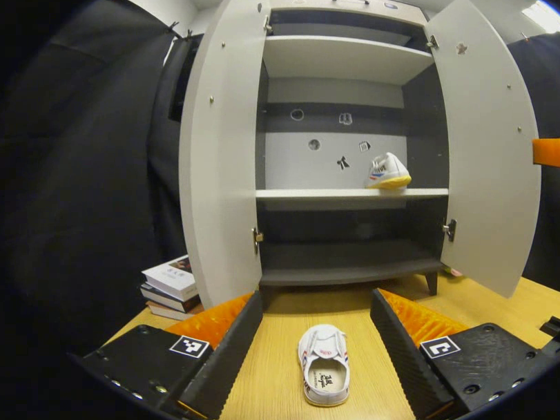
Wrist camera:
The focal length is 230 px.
What's the difference between how far the surface at (416, 241) is and how far the surface at (506, 215) is from the camera? -> Approx. 33.4 centimeters
Depth-wise, the surface at (167, 289) or the surface at (480, 117): which comes first? -> The surface at (480, 117)
Okay, the surface at (250, 191) versus the surface at (381, 208): which one's closer to the camera? -> The surface at (250, 191)
